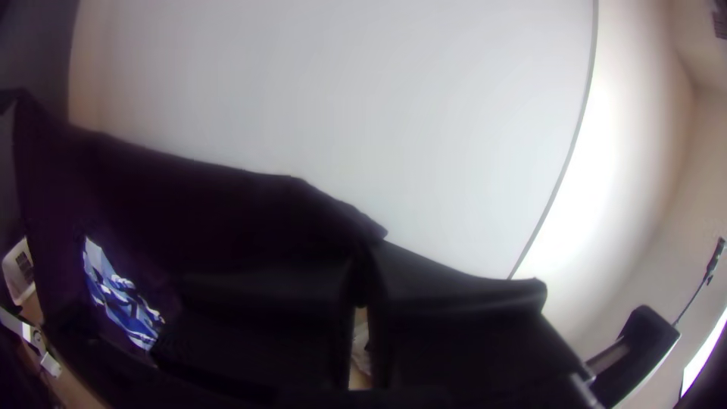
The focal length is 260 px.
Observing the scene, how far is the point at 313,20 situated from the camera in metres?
0.530

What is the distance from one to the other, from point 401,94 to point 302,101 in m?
0.239

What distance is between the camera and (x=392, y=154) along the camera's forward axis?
0.654 m

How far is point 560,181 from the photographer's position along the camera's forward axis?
639 mm

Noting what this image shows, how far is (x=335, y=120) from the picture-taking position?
62.2 centimetres

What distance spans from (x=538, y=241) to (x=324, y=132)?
2.529 feet

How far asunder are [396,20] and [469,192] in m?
0.488

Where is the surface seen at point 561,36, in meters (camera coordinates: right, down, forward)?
(0.546, -0.379, 0.487)

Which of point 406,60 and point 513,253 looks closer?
point 406,60

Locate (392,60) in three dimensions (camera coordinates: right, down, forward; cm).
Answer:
(6.6, -26.4, 56.4)

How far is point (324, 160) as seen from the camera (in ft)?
2.179

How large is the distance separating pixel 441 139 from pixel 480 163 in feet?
0.436

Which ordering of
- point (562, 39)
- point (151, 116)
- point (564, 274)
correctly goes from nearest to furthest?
point (562, 39)
point (151, 116)
point (564, 274)

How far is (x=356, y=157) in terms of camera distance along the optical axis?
660 millimetres

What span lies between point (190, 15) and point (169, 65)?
162 mm

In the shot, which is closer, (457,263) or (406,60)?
(406,60)

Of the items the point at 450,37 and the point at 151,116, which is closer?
the point at 450,37

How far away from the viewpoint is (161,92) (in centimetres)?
59.1

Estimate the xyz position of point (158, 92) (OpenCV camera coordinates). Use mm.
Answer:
(-639, -252, 592)

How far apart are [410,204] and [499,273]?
447mm

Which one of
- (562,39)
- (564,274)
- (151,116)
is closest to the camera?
(562,39)

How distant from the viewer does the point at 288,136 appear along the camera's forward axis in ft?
2.089

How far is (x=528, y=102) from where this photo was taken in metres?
0.573
